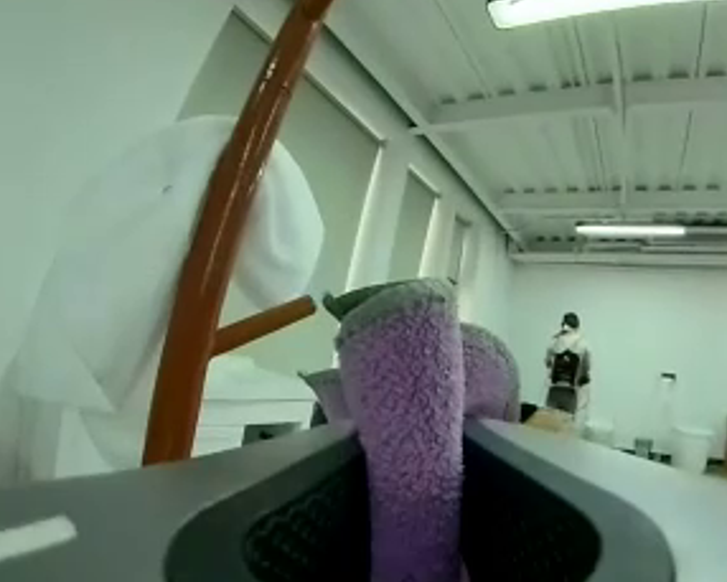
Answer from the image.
How far away from the viewer does the pole at (242, 184) sit in m? A rough figure will do.
About 0.3 metres
Between the pole at (242, 184) and the cloth at (410, 438), how far is it in m? A rough figure will do.
About 0.2 metres
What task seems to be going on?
handling a purple cloth
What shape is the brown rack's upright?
long, thin and round
am i right that the point at (468, 306) is further from camera than the cloth at (410, 438)
Yes
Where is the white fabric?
The white fabric is hanging behind the brown pole.
In this picture, how far from the camera is the point at (319, 186) in m? A rough figure will do.
About 2.4 metres
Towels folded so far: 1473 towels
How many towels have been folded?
1473 towels have been folded so far.
